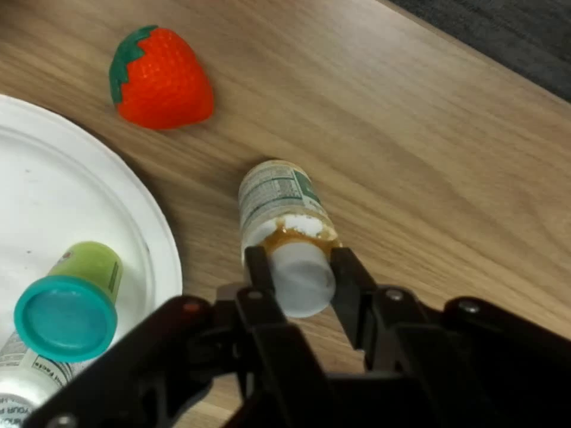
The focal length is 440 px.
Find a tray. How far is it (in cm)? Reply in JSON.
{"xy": [16, 155], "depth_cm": 24.0}
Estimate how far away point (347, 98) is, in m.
0.233
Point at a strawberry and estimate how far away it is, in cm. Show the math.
Position in the image: (164, 80)
Opposite edges: (145, 26), (171, 128)
Apparent span = √((171 - 145)² + (128 - 26)²) = 105 px
Real span ≈ 4.5 cm
Distance from the camera = focal length · real span / apparent span = 440 · 4.5 / 105 = 18.9 cm
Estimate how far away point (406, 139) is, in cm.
24.3
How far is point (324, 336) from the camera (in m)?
0.302
